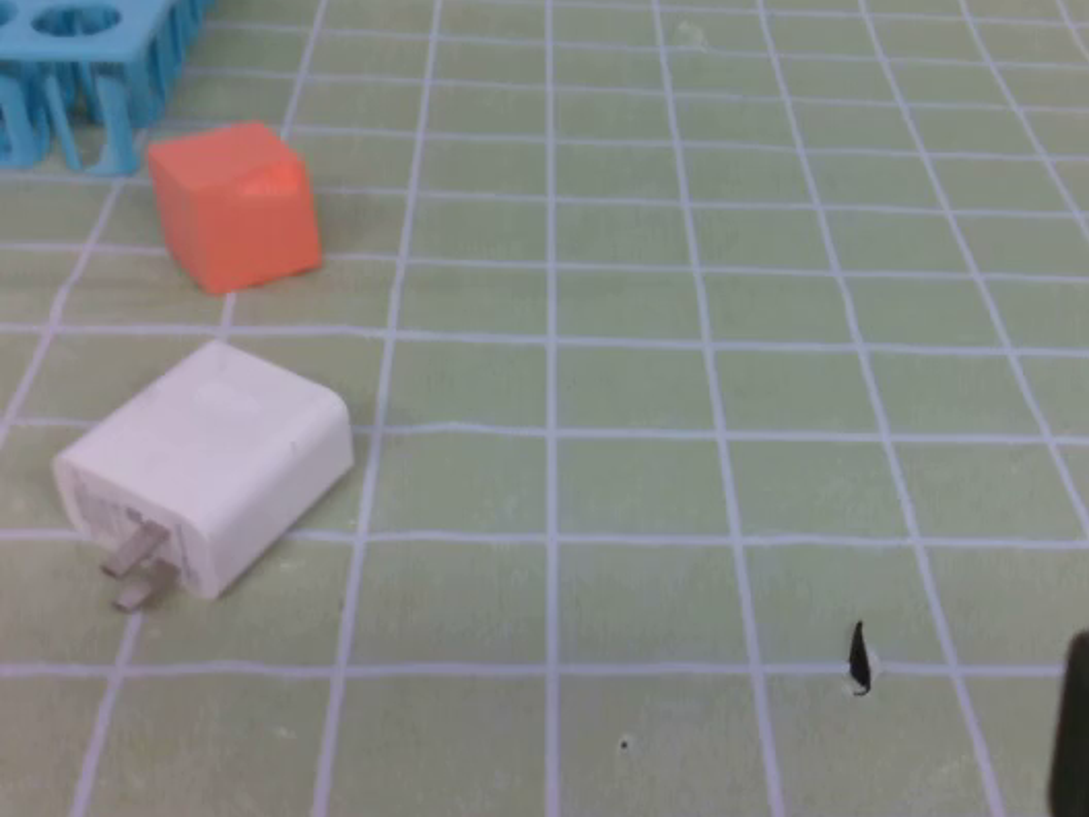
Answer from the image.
[request] When you look at this picture and think about how far things are from the camera, which would you say is nearer, the white charger plug or the orange cube? Return JSON.
[reply] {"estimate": "white charger plug"}
[request] Measured side to side, is the orange cube larger than 11cm? Return JSON.
[reply] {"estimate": false}
[request] To pick up the white charger plug, how wide is it across? I need it in centimeters. Return JSON.
[reply] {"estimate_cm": 6.4}
